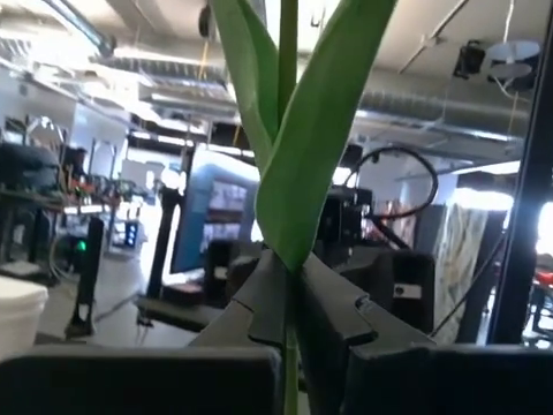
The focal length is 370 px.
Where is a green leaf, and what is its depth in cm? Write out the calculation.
Pixel: (323, 107)
Edges: (284, 115), (346, 136)
Apparent span = sqrt((346 - 284)^2 + (136 - 115)^2) = 65 px
Real span ≈ 1.5 cm
Depth = focal length * real span / apparent span = 370 * 1.5 / 65 = 8.5 cm
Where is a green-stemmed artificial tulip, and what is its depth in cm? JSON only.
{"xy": [296, 127], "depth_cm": 8.4}
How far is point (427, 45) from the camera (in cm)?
358.9
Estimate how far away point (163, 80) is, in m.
4.621
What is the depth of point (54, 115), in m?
5.154
